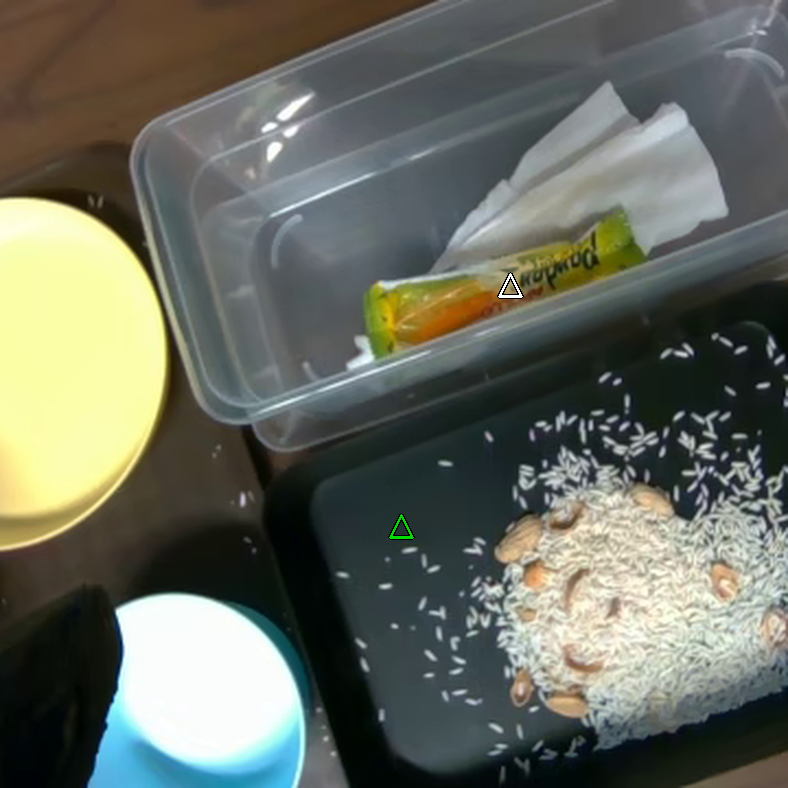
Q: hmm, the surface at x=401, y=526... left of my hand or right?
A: It's left for the surface at x=401, y=526.
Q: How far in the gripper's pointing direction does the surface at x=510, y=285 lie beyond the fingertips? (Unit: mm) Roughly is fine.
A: About 251mm.
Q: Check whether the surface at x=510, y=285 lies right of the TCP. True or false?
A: true
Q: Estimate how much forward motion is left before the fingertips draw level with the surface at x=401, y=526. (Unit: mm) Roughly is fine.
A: 221mm in the pointing direction.
